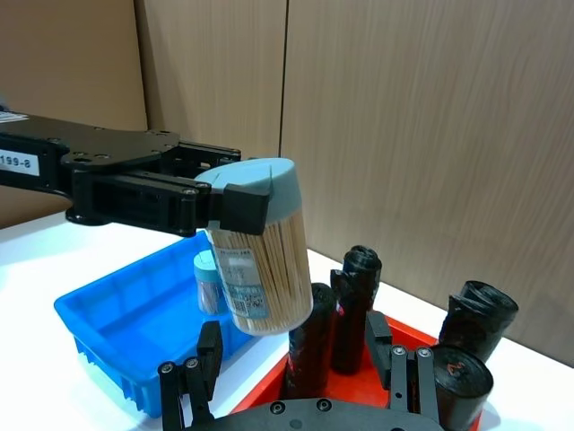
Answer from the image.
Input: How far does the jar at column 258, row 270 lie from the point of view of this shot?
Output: Approximately 16.6cm.
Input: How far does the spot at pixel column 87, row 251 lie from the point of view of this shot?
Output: Approximately 62.8cm.
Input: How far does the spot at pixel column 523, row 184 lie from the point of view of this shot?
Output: Approximately 42.9cm.
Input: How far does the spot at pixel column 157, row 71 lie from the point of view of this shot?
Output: Approximately 78.5cm.
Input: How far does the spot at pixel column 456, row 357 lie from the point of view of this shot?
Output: Approximately 24.9cm.
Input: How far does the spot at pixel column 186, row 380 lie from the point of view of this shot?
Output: Approximately 13.6cm.
